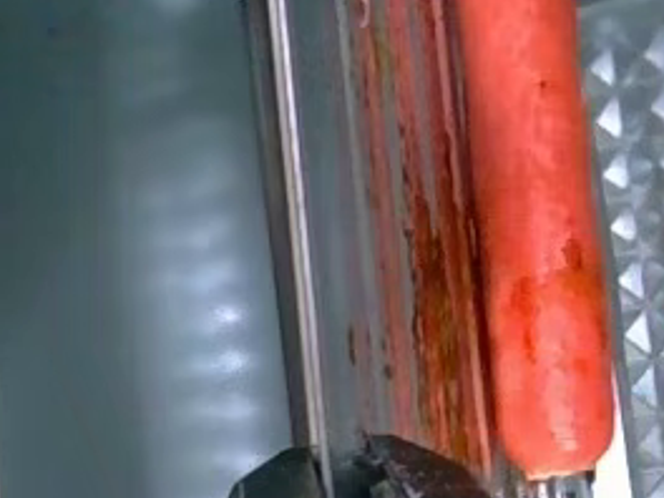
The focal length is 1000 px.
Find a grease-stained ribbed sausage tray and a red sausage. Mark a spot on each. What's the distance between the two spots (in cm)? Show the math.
Grease-stained ribbed sausage tray: at (396, 162), depth ~ 11.5 cm
Red sausage: at (529, 162), depth ~ 13.2 cm
Gap in the image plane ~ 2.0 cm
Depth gap = 13.2 - 11.5 = 1.7 cm
Total distance = sqrt(gap in the image plane**2 + depth gap**2) = sqrt(2.0**2 + 1.7**2) = 2.6 cm
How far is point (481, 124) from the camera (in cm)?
13.6
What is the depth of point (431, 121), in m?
0.128
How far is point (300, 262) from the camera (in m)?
0.092
